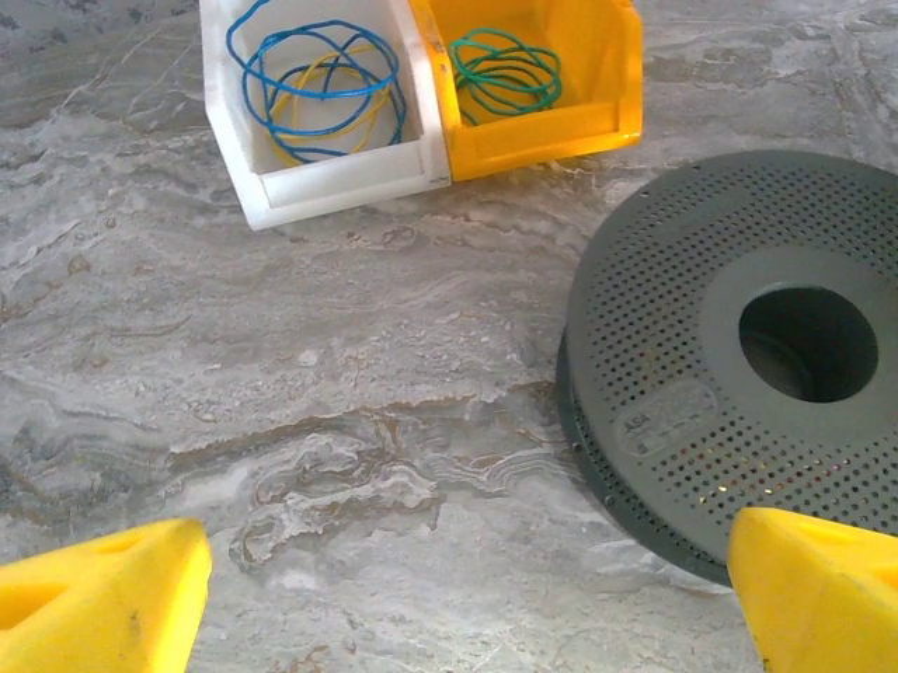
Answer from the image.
To center the gripper on the white bin at (278, 192), go left or right? Return JSON.
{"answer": "left"}
How far left or right should I steer the arm to line up with the dark flange at (727, 386)? Answer in metres. A rough figure will do. Return JSON. Use signs: + is left.
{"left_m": -0.11}
What is the distance that the fingertips are from the yellow plastic bin at (594, 35)? Answer in metres. A rough figure will do. Return JSON.
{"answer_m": 0.35}
Given the gripper's current pointing direction, how far ahead of the fingertips is the white bin at (278, 192)? Answer in metres. A rough figure will do. Return JSON.
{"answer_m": 0.25}
Robot, how far up or down in your own frame do you need to shift to line up with the white bin at (278, 192)? Answer in metres. A rough figure will do. Return JSON. Use signs: + is up.
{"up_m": 0.01}
Suppose you drive the end effector forward by 0.08 m. Would you still come up short of the dark flange at (727, 386)? Return JSON.
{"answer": true}
